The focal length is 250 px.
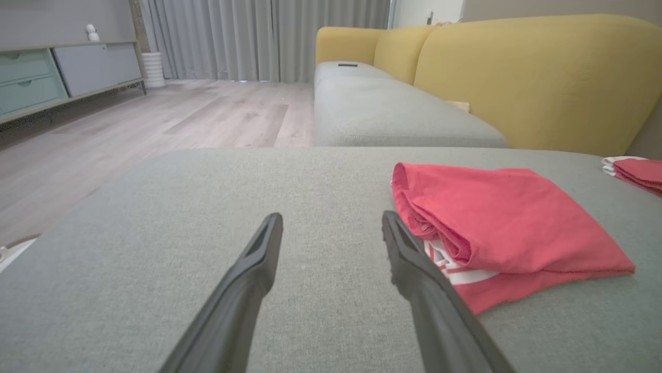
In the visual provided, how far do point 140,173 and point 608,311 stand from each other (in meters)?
0.592

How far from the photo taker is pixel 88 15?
6.984 ft

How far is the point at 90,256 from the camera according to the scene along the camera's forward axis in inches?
9.33

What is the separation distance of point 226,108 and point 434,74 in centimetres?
169.7

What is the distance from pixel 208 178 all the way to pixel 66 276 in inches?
7.34

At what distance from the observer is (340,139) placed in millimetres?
716

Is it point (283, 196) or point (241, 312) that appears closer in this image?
point (241, 312)

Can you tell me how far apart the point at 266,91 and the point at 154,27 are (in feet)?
5.892

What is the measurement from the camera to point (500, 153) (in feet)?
1.634

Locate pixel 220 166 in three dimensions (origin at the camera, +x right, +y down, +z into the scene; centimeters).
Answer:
(-17.6, -5.0, 40.1)

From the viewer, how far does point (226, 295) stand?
67 mm

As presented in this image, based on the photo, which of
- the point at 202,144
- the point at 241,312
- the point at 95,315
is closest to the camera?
the point at 241,312

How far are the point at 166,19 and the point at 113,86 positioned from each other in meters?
1.695

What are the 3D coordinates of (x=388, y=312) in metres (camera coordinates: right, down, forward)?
(0.047, 0.093, 0.203)

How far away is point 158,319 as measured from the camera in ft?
0.620

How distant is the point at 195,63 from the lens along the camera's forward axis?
11.116 feet

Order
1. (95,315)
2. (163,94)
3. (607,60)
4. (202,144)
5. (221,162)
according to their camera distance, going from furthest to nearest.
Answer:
1. (163,94)
2. (202,144)
3. (607,60)
4. (221,162)
5. (95,315)

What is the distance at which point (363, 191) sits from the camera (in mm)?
335

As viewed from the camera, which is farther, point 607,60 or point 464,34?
point 464,34

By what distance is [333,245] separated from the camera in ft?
0.834

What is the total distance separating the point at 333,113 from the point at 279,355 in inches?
30.96

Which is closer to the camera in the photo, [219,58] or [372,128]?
[372,128]

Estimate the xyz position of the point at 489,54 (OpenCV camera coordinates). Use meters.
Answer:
(0.590, -0.531, 0.914)
